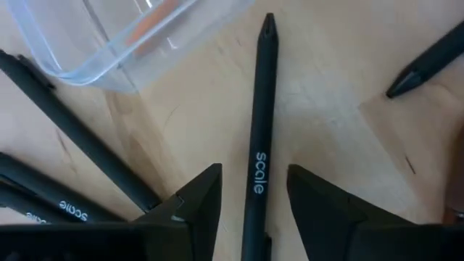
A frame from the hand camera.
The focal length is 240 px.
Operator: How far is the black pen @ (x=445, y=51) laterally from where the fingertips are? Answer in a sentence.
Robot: The side offset from the fingertips to the black pen @ (x=445, y=51) works out to 2.8 in to the right.
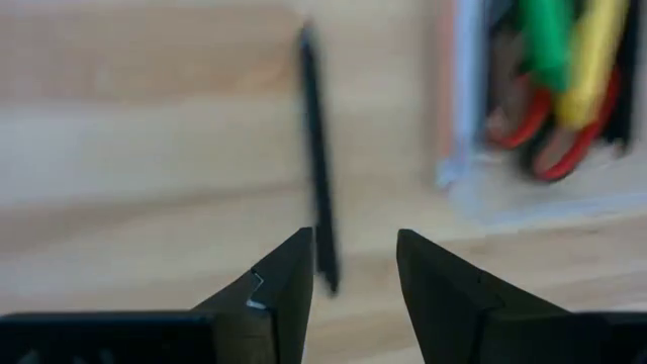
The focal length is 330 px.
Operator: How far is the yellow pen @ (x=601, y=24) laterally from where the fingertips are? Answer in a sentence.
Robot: The side offset from the fingertips to the yellow pen @ (x=601, y=24) works out to 5.0 in to the right.
